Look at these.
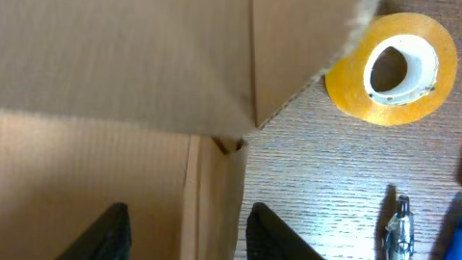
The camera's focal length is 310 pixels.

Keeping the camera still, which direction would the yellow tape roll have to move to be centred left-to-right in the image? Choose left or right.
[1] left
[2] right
[1]
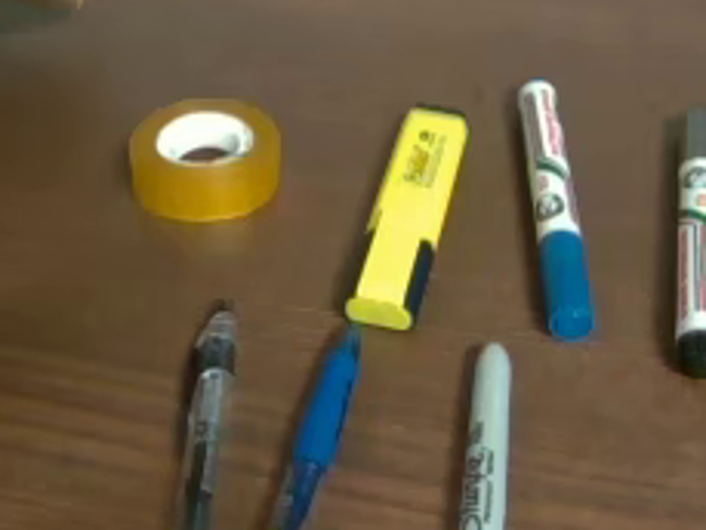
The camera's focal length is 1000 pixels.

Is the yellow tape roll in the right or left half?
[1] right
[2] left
[2]
